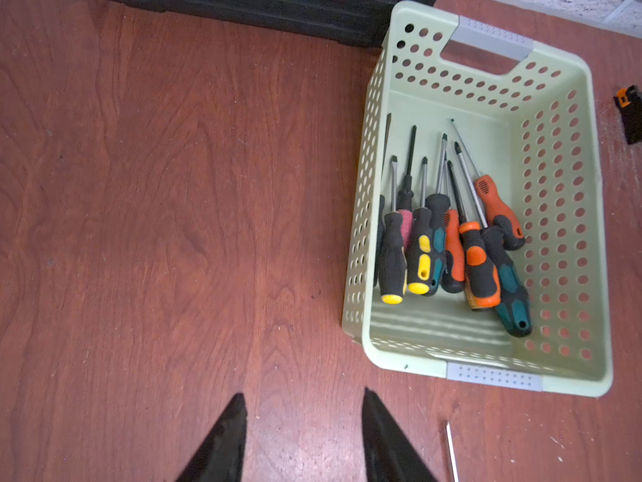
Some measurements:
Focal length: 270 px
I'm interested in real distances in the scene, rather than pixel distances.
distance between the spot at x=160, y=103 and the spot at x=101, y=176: 0.091m
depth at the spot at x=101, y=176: 0.250m
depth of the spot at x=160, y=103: 0.276m
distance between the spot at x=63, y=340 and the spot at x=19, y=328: 0.037m
